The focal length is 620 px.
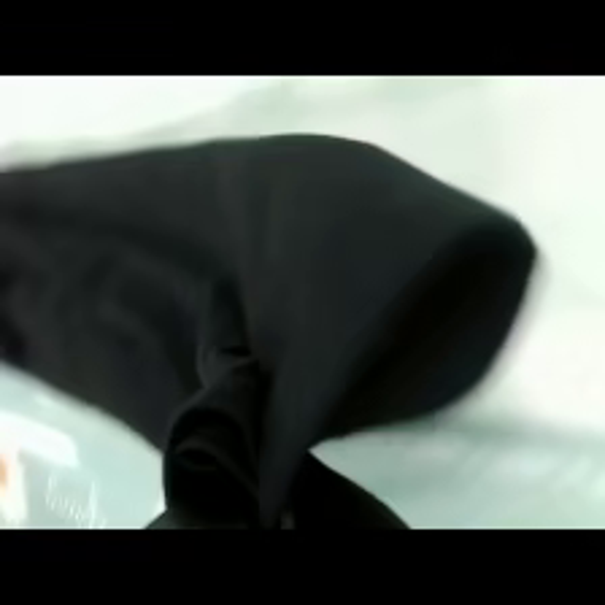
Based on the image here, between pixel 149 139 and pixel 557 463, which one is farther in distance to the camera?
pixel 149 139

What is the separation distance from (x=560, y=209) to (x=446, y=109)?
54mm

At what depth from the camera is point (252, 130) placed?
29.2 cm

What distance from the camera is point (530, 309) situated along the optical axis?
0.222 m

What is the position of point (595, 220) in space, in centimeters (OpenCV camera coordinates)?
(10.8, -3.8, 20.2)

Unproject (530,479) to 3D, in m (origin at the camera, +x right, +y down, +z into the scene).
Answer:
(0.103, 0.055, 0.239)

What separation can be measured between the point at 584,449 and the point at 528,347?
0.136 feet

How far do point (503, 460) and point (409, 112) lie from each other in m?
0.140

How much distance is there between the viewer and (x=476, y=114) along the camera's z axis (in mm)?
216

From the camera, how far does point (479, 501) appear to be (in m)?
0.256

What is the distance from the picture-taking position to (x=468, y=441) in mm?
250

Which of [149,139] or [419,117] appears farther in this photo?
[149,139]

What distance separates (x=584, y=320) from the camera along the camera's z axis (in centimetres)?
21.3

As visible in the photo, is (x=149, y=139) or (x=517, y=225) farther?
(x=149, y=139)

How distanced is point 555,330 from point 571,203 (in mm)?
45

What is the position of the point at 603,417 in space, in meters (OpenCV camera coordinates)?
(0.119, 0.028, 0.217)

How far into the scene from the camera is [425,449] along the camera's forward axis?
0.262 meters

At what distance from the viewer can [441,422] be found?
0.252 m

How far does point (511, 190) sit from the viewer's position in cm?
21.7

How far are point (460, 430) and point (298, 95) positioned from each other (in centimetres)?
15.6
